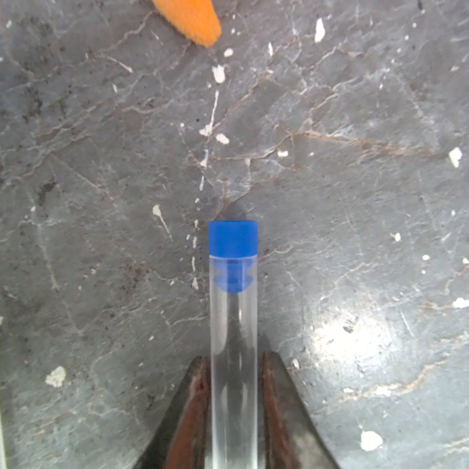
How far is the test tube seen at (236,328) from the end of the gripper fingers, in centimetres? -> 1.7
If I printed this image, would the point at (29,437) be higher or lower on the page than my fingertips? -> lower
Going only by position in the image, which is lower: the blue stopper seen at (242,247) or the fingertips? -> the fingertips
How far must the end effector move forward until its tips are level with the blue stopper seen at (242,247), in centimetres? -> 1.0
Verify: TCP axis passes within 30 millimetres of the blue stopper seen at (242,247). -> no
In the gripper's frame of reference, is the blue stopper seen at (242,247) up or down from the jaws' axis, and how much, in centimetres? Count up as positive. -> 4.1
